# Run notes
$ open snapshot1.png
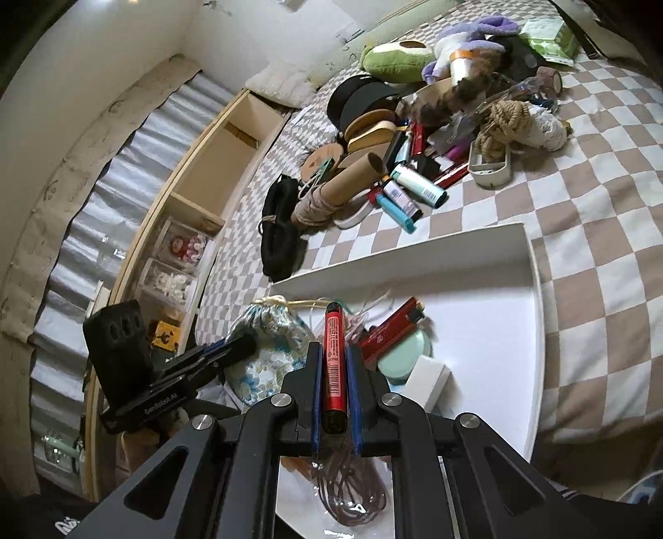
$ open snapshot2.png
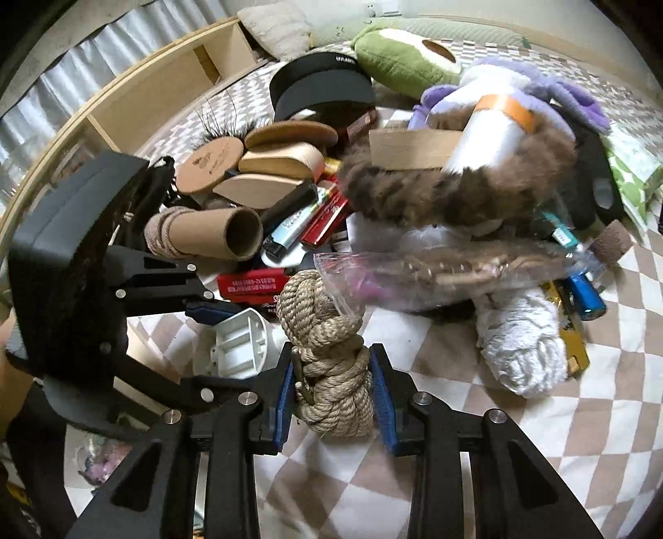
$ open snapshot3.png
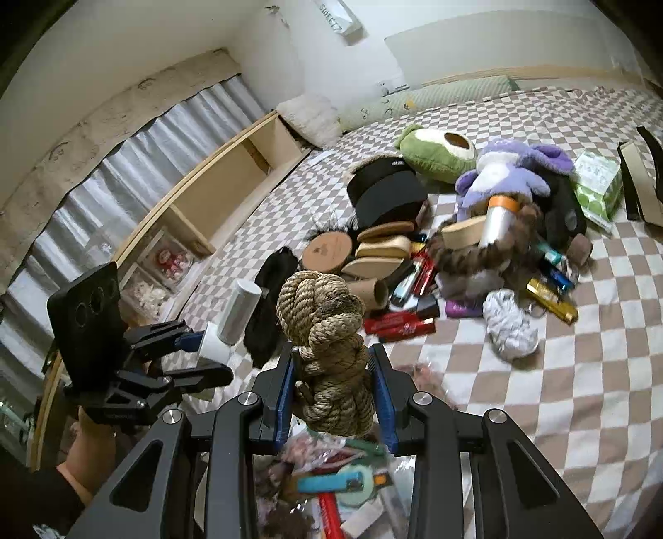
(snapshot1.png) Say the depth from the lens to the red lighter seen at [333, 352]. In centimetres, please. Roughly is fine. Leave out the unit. 12
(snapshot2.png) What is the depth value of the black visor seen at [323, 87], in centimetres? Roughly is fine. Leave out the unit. 24
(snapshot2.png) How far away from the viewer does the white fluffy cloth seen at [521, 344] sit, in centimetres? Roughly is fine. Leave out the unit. 10
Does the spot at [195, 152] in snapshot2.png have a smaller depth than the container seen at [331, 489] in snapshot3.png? no
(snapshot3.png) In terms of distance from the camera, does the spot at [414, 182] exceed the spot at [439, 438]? yes
